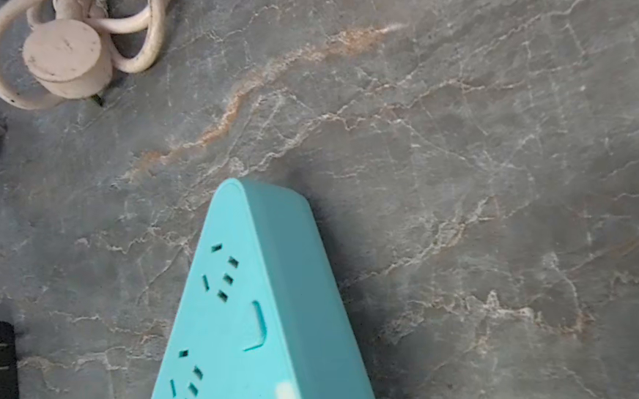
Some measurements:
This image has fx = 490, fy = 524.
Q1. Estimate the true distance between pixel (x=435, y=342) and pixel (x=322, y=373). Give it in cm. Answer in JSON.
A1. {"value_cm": 4.4}

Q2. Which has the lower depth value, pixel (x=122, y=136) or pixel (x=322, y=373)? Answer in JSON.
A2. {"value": "pixel (x=322, y=373)"}

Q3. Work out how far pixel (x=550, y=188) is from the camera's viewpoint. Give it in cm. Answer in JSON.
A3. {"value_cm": 16.0}

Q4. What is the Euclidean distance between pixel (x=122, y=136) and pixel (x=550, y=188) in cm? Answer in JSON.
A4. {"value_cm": 24.8}

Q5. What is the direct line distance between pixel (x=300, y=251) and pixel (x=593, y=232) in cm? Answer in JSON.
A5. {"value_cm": 10.9}

